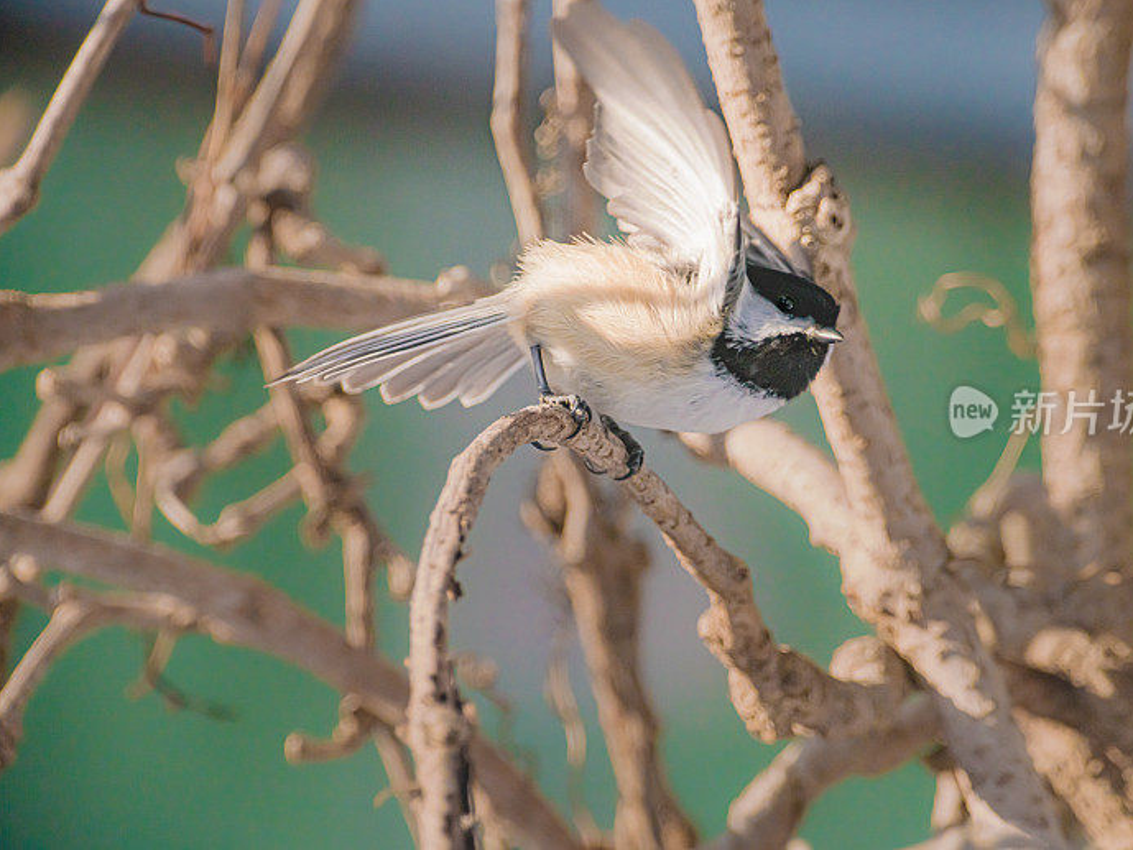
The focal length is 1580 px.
Say the depth of the bird. Use millimetres. approx. 349 millimeters
